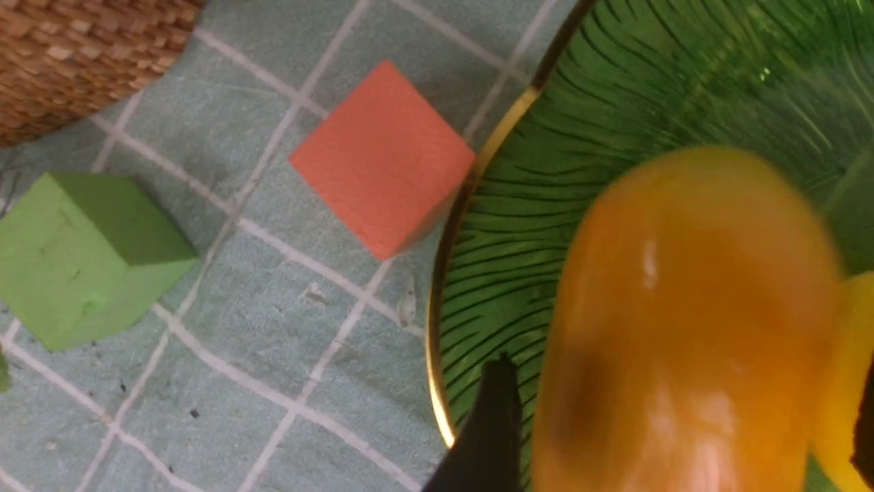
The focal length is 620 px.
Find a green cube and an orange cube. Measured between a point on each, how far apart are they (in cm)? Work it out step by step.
Green cube: pixel (82, 260), depth ~ 16.5 cm
Orange cube: pixel (382, 157), depth ~ 15.6 cm
Gap across the image ~ 8.5 cm
Depth gap = 16.5 - 15.6 = 0.9 cm
Total distance = sqrt(gap across the image**2 + depth gap**2) = sqrt(8.5**2 + 0.9**2) = 8.5 cm
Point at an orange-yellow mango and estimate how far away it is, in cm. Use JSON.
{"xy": [689, 321], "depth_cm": 12.1}
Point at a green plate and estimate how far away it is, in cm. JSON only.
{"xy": [614, 82], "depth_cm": 15.8}
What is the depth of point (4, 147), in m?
0.201
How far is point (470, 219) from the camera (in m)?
0.151
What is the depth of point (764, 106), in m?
0.175
